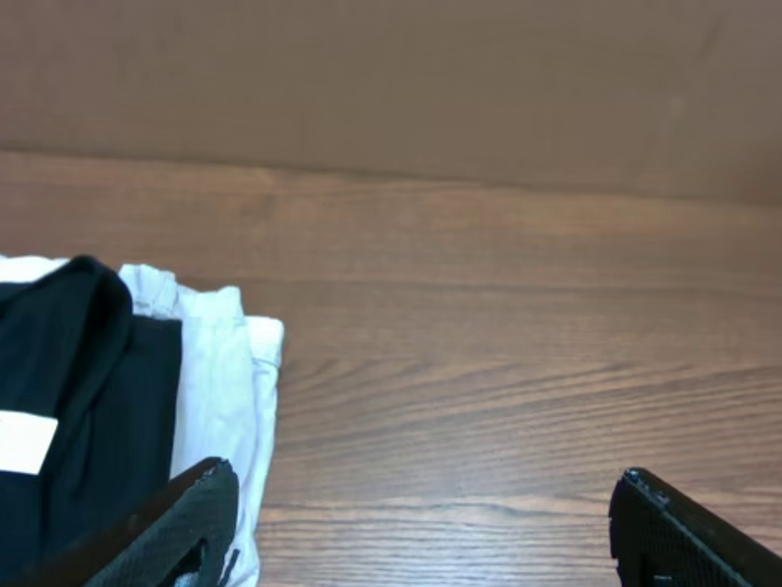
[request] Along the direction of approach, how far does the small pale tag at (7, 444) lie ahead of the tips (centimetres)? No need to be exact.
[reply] Around 12 centimetres forward.
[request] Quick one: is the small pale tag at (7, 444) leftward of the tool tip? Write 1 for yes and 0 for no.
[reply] 1
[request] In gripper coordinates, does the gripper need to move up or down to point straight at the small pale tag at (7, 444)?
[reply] The gripper should go down.
